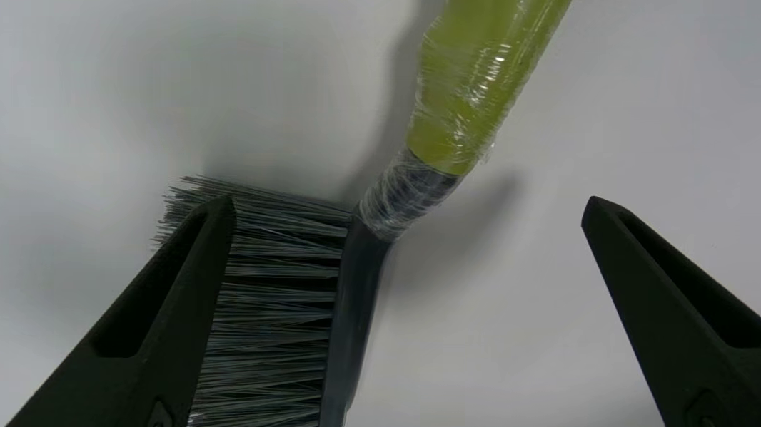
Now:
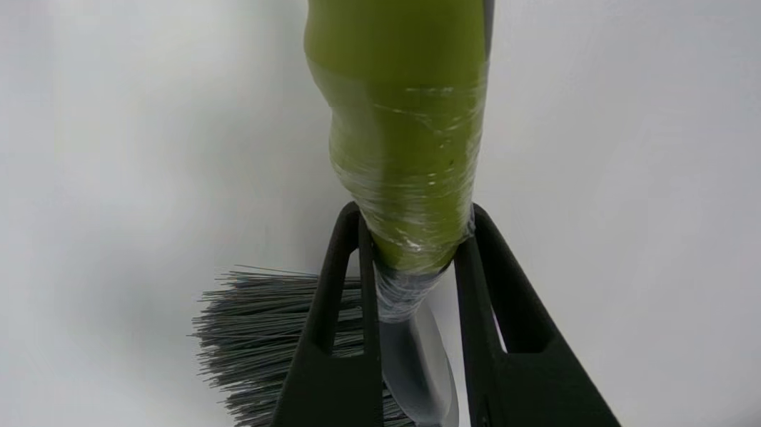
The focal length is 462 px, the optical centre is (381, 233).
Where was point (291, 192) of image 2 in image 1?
[189, 139]
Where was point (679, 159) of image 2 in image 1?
[679, 83]
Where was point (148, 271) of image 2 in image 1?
[27, 244]
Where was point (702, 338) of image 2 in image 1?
hidden
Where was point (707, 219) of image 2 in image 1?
[704, 159]
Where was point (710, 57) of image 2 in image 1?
out of view
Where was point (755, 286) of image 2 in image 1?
[749, 234]
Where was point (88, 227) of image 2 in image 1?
out of view
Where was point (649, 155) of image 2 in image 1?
[642, 79]
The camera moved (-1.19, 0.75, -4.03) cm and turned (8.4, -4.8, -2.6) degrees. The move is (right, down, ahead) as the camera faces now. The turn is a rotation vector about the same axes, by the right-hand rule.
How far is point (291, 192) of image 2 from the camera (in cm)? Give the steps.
In image 1: (189, 139)
Lens distortion: small
Corrected for the turn = (189, 139) rotated by (-8.4, 4.8, 2.6) degrees = (239, 202)
Parallax in x = 239 − 291 = -52 px
Pixels from centre = 239 − 381 = -142 px
Depth = (focal length × move right − pixels from centre × move ahead) / parallax = (462 × (-1.19) − (-142) × (-4.03)) / (-52) = (-549.78 − 572.26) / (-52) = -1122.04 / (-52) = 21.6 cm
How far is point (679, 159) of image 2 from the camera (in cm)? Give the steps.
In image 1: (679, 83)
Lens distortion: small
Corrected for the turn = (679, 83) rotated by (-8.4, 4.8, 2.6) degrees = (730, 163)
Parallax in x = 730 − 679 = 51 px
Pixels from centre = 730 − 381 = 349 px
Depth = (focal length × move right − pixels from centre × move ahead) / parallax = (462 × (-1.19) − 349 × (-4.03)) / 51 = (-549.78 − (-1406.47)) / 51 = 856.69 / 51 = 16.8 cm
